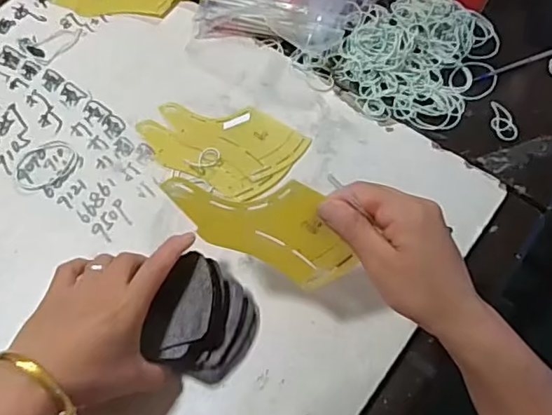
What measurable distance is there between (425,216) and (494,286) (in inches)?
6.89

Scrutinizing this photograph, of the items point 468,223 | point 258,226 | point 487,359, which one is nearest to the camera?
point 487,359

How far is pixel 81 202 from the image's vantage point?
525mm

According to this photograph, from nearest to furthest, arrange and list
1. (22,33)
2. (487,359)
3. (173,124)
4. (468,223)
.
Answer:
(487,359) < (468,223) < (173,124) < (22,33)

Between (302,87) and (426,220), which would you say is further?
(302,87)

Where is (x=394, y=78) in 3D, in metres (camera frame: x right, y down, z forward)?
(0.123, -0.135, 0.574)

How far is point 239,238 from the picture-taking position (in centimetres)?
40.2

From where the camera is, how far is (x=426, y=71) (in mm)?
580

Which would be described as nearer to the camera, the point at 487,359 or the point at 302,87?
the point at 487,359

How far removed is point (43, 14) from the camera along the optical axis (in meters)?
0.632

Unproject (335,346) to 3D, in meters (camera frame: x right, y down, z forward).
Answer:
(0.050, 0.116, 0.458)

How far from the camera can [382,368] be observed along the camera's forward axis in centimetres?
44.8

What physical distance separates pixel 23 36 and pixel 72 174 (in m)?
0.197

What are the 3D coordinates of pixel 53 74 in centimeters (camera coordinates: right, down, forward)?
(-23.9, -14.3, 59.3)

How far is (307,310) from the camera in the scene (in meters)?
0.473

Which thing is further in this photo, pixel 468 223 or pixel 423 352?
pixel 468 223

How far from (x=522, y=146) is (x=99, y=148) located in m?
0.419

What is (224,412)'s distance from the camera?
43.7 centimetres

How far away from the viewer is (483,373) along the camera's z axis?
1.166 ft

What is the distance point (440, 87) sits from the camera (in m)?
0.574

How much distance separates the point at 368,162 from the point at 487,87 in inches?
6.19

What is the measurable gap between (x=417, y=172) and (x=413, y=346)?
6.55 inches

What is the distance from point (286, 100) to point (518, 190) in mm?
243
